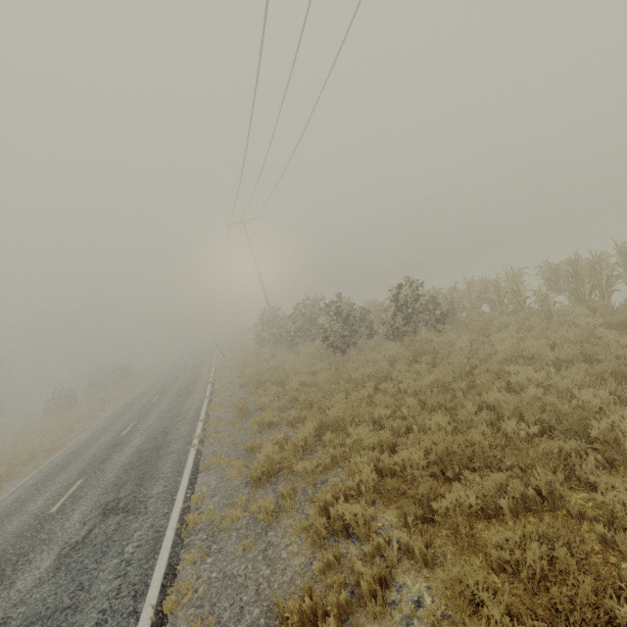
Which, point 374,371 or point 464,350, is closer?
point 464,350

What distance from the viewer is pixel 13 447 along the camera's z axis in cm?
2145

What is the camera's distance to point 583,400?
18.8 ft

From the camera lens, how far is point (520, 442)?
5328 mm

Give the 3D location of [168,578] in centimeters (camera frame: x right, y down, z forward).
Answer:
(-223, 406, 480)

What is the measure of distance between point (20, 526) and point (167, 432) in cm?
455

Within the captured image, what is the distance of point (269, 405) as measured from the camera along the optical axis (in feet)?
39.1

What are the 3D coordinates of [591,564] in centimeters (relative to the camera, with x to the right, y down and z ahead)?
(284, 257, 321)

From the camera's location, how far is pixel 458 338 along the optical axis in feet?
35.6

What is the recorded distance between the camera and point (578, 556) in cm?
319

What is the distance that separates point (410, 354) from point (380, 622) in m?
8.73

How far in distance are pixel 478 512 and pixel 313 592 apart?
2.48m

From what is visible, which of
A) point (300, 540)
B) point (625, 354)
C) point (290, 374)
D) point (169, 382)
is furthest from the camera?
point (169, 382)

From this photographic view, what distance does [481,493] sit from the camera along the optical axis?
4.43 m

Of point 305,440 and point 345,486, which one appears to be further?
point 305,440

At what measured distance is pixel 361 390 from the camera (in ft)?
33.4

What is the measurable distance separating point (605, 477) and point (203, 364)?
31072 millimetres

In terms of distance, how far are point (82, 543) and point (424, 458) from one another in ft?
22.9

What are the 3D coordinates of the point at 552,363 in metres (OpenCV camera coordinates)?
(5.74, 1.21, 7.55)

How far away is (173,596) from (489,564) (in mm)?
4135

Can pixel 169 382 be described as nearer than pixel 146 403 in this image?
No

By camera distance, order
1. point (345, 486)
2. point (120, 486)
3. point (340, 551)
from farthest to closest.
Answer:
point (120, 486)
point (345, 486)
point (340, 551)
